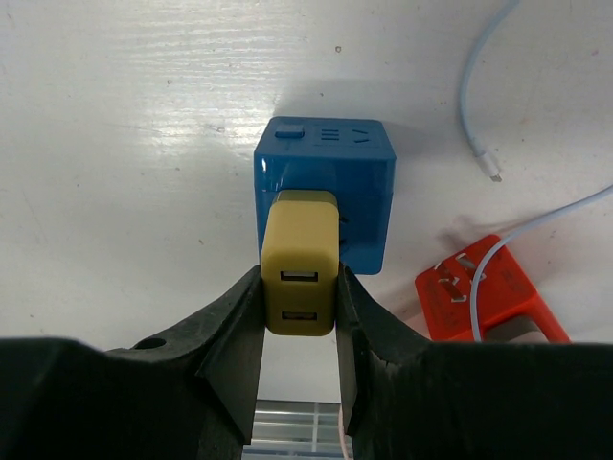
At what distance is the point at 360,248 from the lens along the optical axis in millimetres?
174

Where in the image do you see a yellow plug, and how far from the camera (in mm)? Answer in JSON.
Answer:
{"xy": [300, 261], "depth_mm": 125}

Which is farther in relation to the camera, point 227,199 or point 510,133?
point 227,199

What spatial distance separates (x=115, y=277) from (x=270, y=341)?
8.83 inches

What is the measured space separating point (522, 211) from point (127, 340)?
29.8 centimetres

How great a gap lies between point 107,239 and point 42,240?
45 mm

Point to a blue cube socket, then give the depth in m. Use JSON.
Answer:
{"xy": [326, 182], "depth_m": 0.155}

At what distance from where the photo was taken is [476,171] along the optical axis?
0.695 ft

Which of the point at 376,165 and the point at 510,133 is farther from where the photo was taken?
the point at 510,133

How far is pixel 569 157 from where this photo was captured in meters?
0.206

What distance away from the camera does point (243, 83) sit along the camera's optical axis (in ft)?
0.625

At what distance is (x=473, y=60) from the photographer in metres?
0.181

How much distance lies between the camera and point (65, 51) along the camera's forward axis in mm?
184

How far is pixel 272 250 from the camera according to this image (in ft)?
0.406

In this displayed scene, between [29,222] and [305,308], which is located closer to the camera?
[305,308]

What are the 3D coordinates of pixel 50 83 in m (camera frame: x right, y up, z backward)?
(-0.137, 0.075, -0.193)

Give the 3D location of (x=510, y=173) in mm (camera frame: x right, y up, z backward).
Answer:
(111, 31, -212)

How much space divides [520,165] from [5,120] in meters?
0.286

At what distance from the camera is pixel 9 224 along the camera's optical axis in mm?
240
